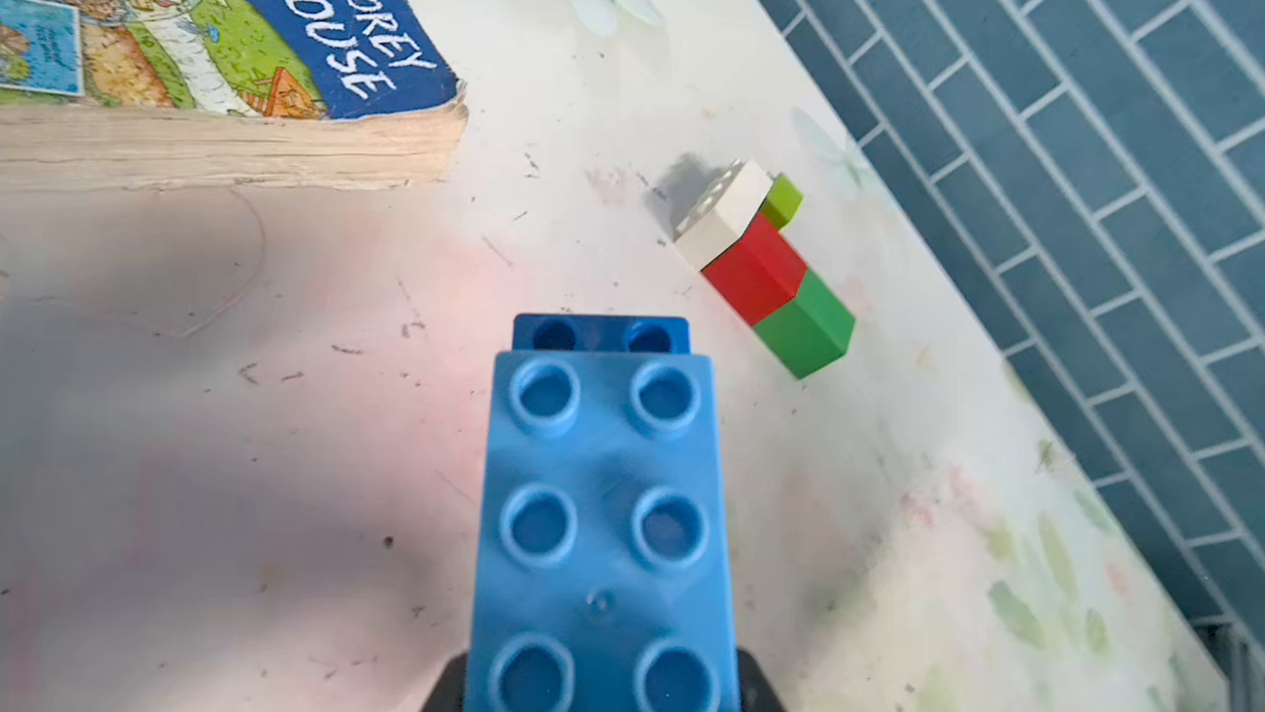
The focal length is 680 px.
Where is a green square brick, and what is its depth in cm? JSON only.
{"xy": [804, 332], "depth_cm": 34.0}
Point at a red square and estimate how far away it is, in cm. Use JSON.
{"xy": [757, 274], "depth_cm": 33.6}
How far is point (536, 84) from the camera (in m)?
0.346
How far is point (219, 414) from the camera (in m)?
0.193
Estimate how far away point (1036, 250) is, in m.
0.566
